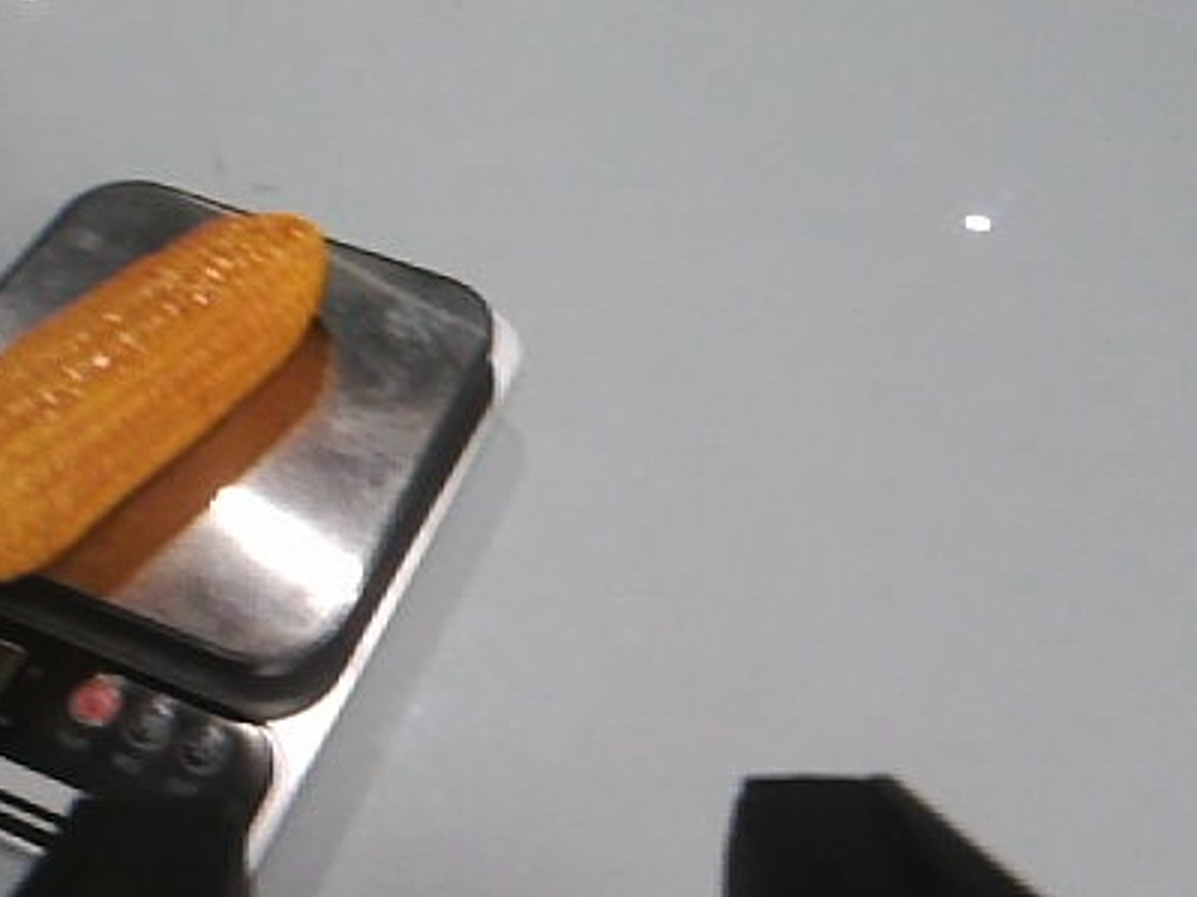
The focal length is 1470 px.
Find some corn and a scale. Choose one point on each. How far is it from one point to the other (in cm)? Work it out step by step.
Corn: pixel (4, 466), depth ≈ 33.1 cm
Scale: pixel (184, 658), depth ≈ 35.6 cm
Offset across the image ≈ 5.8 cm
Depth offset = 35.6 − 33.1 = 2.5 cm
Distance = √(offset across the image² + depth offset²) = √(5.8² + 2.5²) = 6.3 cm
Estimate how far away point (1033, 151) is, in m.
0.540
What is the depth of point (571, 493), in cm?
42.8
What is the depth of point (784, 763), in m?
0.376
